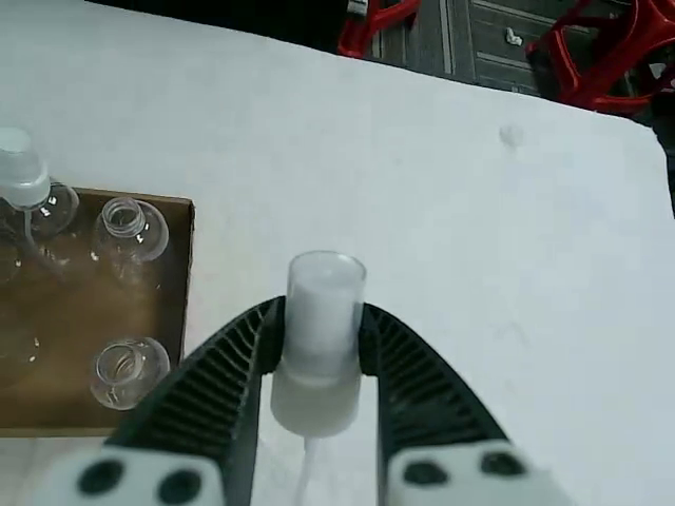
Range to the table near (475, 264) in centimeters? 45.2 cm
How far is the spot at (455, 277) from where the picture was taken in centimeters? 44.1 cm
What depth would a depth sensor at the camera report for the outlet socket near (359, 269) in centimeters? I don't see an outlet socket.
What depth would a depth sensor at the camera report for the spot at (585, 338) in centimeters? 44.9 cm
